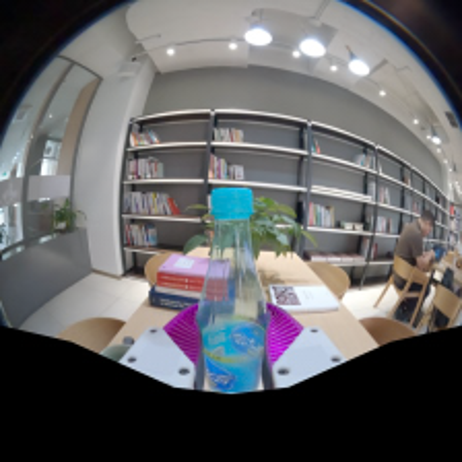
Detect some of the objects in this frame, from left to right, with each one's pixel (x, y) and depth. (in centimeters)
1. wooden chair: [151, 267], 83.0 cm
2. dark blue book: [159, 300], 46.8 cm
3. white book: [289, 298], 54.4 cm
4. wooden chair: [331, 275], 92.3 cm

